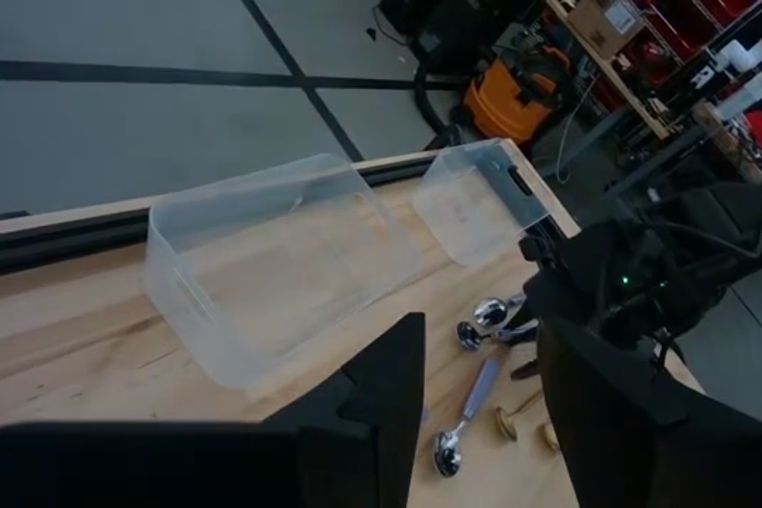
The gripper should point straight at the spoon at [448, 453]. How far must it move in each in-plane direction? Use cm. Digits only. Use signs: + is right and down. -> (-0.9, +25.1)
How far forward along the approach axis does the spoon at [448, 453] sit relative to the gripper's fingertips? Use cm. Digits only. -> 23.0
